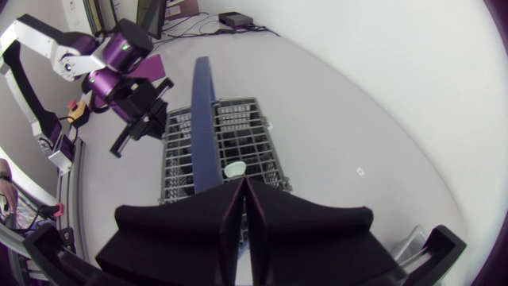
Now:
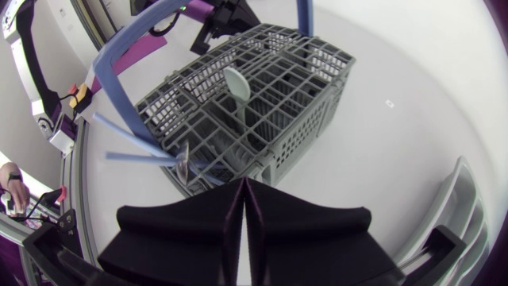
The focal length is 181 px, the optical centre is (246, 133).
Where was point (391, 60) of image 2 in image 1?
[374, 123]
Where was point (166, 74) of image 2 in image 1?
hidden
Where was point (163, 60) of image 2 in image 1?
hidden
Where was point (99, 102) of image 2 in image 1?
[96, 121]
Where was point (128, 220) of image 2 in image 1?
on the gripper
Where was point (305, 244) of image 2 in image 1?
on the gripper
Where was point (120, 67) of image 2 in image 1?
hidden
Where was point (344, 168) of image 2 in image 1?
hidden
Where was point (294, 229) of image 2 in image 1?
on the gripper
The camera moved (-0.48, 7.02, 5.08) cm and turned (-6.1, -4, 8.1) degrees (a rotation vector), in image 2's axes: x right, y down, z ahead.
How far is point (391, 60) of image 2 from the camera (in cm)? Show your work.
Match in image 1: (374, 123)
Lens distortion: too large to triangulate
Estimated depth ≈ 33.6 cm
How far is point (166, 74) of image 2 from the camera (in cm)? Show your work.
Match in image 1: hidden, so can't triangulate
Estimated depth ≈ 40.7 cm
